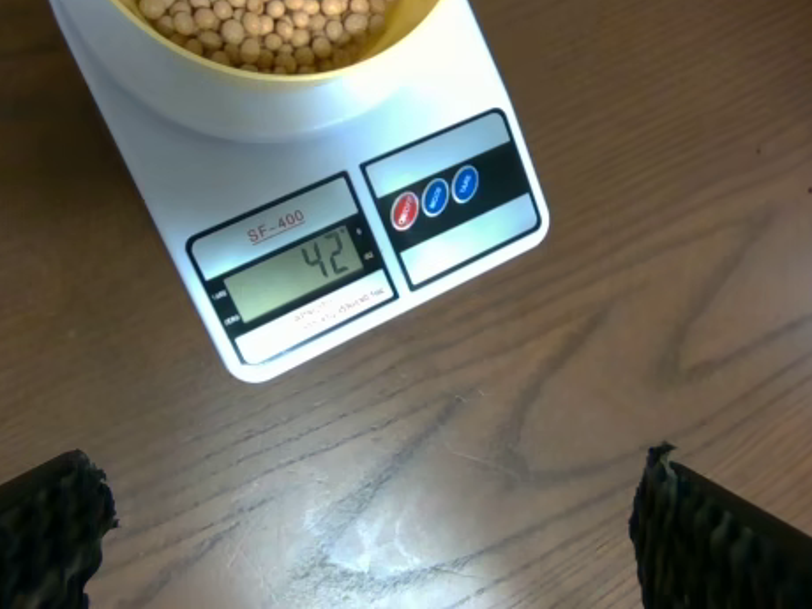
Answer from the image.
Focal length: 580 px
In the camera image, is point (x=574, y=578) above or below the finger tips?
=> below
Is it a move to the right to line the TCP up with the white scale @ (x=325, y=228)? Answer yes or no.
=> no
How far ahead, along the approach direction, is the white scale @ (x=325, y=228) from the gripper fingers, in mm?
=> 141 mm
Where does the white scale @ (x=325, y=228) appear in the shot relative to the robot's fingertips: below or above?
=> above
